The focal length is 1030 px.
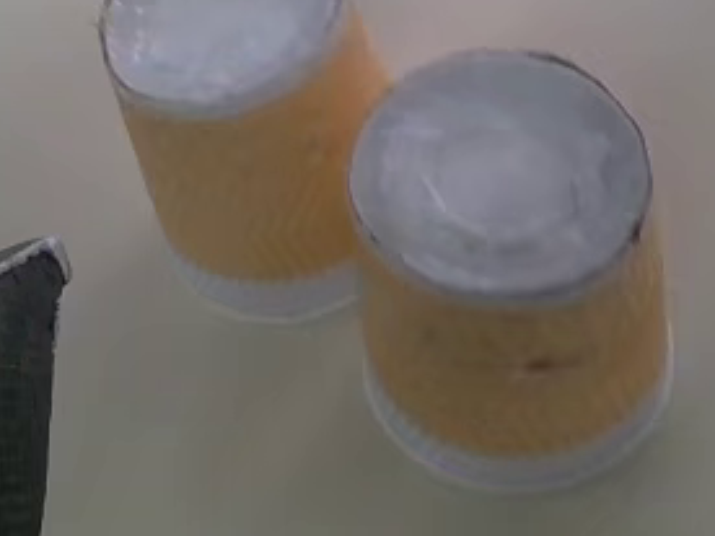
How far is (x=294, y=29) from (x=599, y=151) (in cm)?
6.5

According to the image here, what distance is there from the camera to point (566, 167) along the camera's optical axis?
0.593 ft

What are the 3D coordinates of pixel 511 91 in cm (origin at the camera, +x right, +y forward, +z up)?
(2.8, 18.8, 3.3)

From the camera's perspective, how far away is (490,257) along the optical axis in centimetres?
17.4

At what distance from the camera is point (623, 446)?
0.230 metres

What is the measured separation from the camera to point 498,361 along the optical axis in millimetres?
188

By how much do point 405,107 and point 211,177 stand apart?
52mm

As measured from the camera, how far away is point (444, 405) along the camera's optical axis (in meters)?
0.208

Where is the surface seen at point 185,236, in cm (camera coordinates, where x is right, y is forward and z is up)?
(-4.1, 24.3, 0.8)

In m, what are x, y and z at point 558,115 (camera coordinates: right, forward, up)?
(0.036, 0.186, 0.028)

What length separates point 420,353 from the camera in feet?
0.641

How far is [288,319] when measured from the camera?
25.4 cm

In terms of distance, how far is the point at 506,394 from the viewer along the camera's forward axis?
0.198 meters

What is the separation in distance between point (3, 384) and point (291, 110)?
129 millimetres

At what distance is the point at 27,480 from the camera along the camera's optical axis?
0.087m
